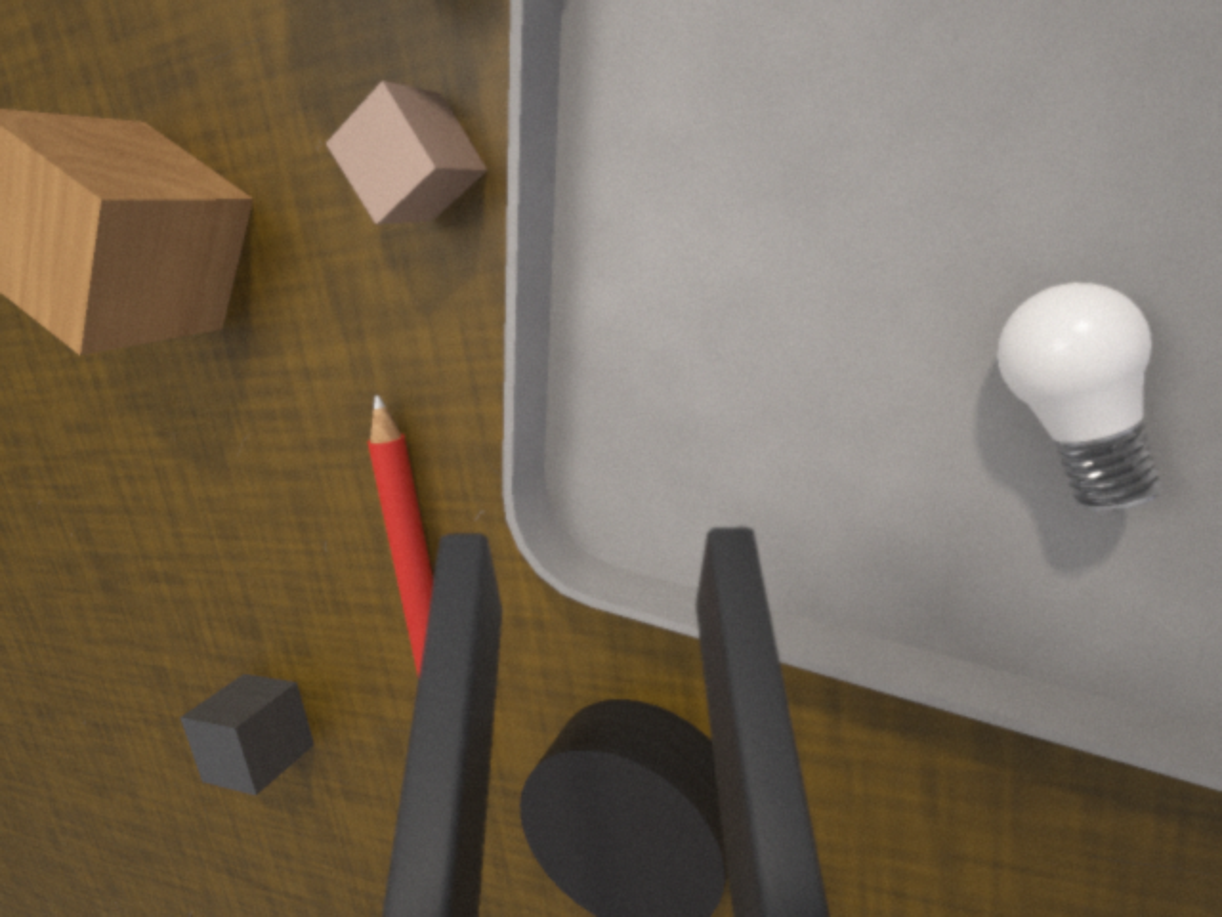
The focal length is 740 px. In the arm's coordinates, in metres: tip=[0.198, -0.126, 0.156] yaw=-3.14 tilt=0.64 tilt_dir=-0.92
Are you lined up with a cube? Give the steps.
Cube: pixel (113, 232)
Spot straight below the gripper: (713, 443)
Gap right in the image ~ -0.141 m
Gap up in the image ~ 0.048 m
Image right, in the arm's axes = (cos(yaw), sin(yaw)) = (cos(-3.14), sin(-3.14)) = (-1.000, -0.002)
Image up, in the arm's axes = (-sin(yaw), cos(yaw)) = (0.002, -1.000)
Move = gap right * image right + gap up * image up = -0.141 * (-1.000, -0.002) + 0.048 * (0.002, -1.000) = (0.141, -0.048) m
Target = tip + move = (0.198, -0.126) + (0.141, -0.048) = (0.339, -0.174) m
Distance to move = sqrt(0.141**2 + (-0.048)**2) = 0.149 m
Lined up (within 0.02 m)? 0.149 >= 0.02, so no
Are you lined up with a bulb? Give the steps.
Bulb: pixel (1087, 388)
Spot straight below the gripper: (713, 443)
Gap right in the image ~ 0.069 m
Gap up in the image ~ 0.025 m
Image right, in the arm's axes = (cos(yaw), sin(yaw)) = (cos(-3.14), sin(-3.14)) = (-1.000, -0.002)
Image up, in the arm's axes = (-sin(yaw), cos(yaw)) = (0.002, -1.000)
Move = gap right * image right + gap up * image up = 0.069 * (-1.000, -0.002) + 0.025 * (0.002, -1.000) = (-0.069, -0.025) m
Target = tip + move = (0.198, -0.126) + (-0.069, -0.025) = (0.129, -0.151) m
Distance to move = sqrt((-0.069)**2 + (-0.025)**2) = 0.073 m
Lined up (within 0.02 m)? 0.073 >= 0.02, so no
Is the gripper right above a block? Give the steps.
Block: pixel (405, 153)
Spot straight below the gripper: (713, 443)
Gap right in the image ~ -0.067 m
Gap up in the image ~ 0.065 m
Image right, in the arm's axes = (cos(yaw), sin(yaw)) = (cos(-3.14), sin(-3.14)) = (-1.000, -0.002)
Image up, in the arm's axes = (-sin(yaw), cos(yaw)) = (0.002, -1.000)
Move = gap right * image right + gap up * image up = -0.067 * (-1.000, -0.002) + 0.065 * (0.002, -1.000) = (0.067, -0.065) m
Target = tip + move = (0.198, -0.126) + (0.067, -0.065) = (0.265, -0.191) m
Distance to move = sqrt(0.067**2 + (-0.065)**2) = 0.093 m
Lined up (within 0.02 m)? 0.093 >= 0.02, so no
